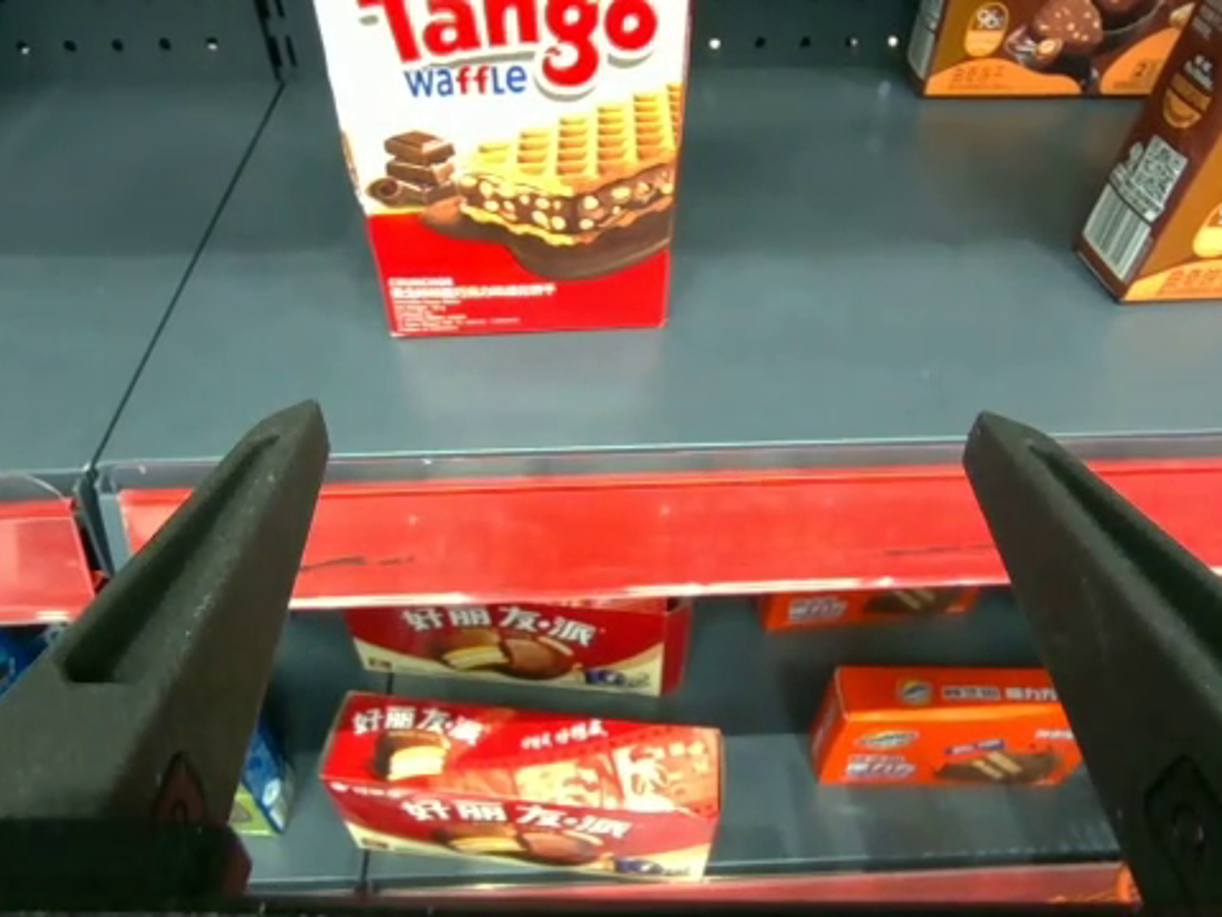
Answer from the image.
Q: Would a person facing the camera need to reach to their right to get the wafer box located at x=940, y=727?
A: no
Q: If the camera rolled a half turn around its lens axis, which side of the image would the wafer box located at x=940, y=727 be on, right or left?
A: left
